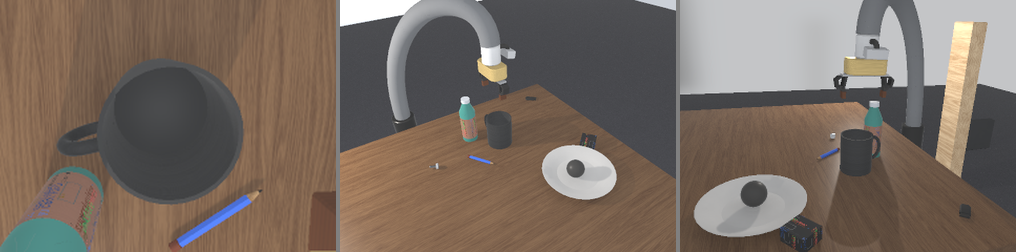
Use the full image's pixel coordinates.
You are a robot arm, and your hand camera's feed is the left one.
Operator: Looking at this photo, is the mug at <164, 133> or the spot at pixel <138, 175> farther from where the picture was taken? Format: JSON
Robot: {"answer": "mug at <164, 133>"}
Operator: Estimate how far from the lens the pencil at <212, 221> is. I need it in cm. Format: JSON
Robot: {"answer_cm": 33.6}
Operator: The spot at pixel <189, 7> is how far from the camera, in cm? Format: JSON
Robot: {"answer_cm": 30.2}
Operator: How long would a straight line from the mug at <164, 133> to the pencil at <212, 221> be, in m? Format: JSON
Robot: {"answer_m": 0.098}
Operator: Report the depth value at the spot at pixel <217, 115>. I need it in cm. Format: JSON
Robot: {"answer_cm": 27.9}
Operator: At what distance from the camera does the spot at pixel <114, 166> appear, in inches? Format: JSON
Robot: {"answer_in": 9.0}
